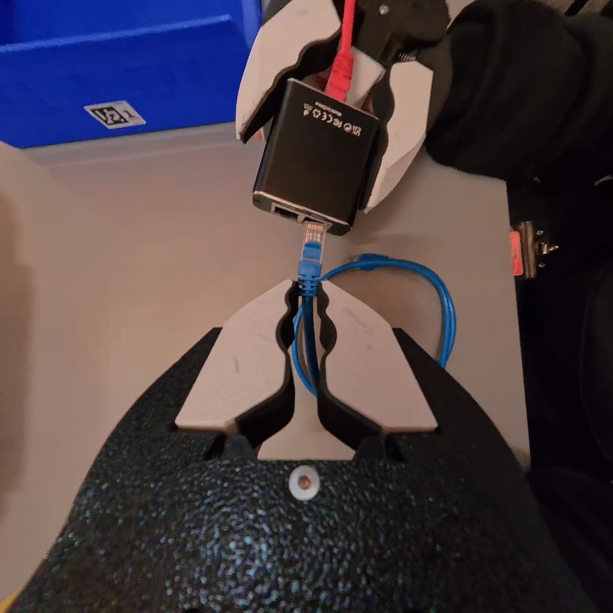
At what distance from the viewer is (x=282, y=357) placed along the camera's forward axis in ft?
0.268

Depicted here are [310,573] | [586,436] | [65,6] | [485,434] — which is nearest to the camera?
[310,573]

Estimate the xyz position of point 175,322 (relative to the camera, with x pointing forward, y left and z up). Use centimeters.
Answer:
(26.9, 13.7, -1.7)

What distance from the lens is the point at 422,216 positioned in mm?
268

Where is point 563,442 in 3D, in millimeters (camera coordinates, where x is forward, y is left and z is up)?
(272, -272, -144)

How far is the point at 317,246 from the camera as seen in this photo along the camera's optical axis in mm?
135

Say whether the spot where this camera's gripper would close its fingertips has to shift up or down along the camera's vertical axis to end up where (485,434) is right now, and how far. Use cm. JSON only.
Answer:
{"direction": "down", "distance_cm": 4.1}

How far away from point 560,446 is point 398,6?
0.408 meters

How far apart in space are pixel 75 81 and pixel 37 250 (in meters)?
0.172

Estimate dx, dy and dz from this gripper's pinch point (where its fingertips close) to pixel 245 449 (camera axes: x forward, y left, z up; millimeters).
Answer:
(-86, 13, -43)

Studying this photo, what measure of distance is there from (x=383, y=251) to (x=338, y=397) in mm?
226

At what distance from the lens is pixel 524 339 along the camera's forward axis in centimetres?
30.4

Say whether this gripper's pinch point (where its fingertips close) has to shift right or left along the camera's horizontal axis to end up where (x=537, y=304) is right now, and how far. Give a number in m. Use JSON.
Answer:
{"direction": "right", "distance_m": 0.264}

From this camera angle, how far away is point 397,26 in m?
0.142

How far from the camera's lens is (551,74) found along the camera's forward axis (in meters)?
0.208

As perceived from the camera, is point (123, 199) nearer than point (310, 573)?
No

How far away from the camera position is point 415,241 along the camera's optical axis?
26.7cm

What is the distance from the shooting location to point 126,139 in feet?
0.911

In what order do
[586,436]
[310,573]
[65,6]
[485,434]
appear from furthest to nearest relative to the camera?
[65,6], [586,436], [485,434], [310,573]

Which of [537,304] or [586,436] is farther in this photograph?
[537,304]

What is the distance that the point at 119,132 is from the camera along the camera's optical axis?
270mm

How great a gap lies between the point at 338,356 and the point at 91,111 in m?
0.327

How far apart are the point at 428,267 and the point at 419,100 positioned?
0.157m

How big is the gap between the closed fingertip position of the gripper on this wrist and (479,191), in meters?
0.245

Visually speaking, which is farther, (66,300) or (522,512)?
(66,300)

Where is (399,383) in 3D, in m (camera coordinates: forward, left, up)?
(0.073, -0.027, -0.022)

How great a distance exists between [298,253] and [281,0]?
0.171m
